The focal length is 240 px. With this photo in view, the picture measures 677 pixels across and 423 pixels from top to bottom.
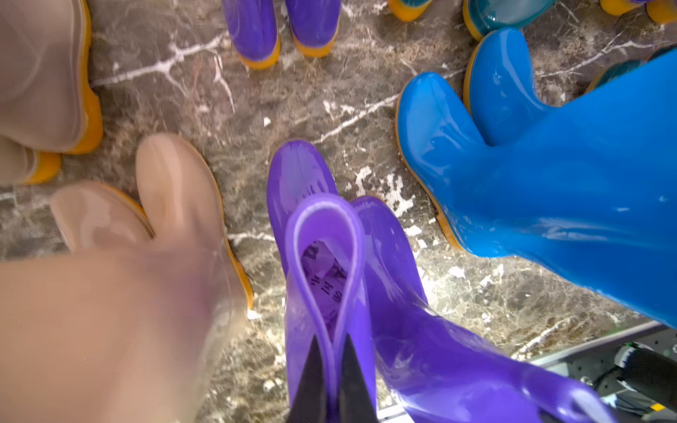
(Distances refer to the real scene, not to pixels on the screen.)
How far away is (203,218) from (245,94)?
16.4 cm

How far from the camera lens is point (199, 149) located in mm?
312

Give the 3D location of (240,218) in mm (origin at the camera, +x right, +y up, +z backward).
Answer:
(-122, -9, -321)

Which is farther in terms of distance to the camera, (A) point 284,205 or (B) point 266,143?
(B) point 266,143

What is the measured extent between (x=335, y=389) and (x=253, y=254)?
0.276m

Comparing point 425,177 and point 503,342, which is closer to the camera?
point 425,177

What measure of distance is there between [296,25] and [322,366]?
12.34 inches

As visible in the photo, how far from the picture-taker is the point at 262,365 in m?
0.330

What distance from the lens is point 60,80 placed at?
25.0 centimetres

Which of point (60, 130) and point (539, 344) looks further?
point (539, 344)

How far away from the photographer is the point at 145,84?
0.995 ft

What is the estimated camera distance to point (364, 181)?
0.335 meters

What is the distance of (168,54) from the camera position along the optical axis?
0.305 metres

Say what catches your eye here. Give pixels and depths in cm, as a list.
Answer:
- purple boot (298,176): 28.3 cm

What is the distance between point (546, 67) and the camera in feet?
1.168

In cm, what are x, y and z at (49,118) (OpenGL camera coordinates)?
(-28.8, 8.9, -24.2)

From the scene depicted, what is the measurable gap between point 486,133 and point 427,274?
0.198 m

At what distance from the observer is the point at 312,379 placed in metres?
0.069
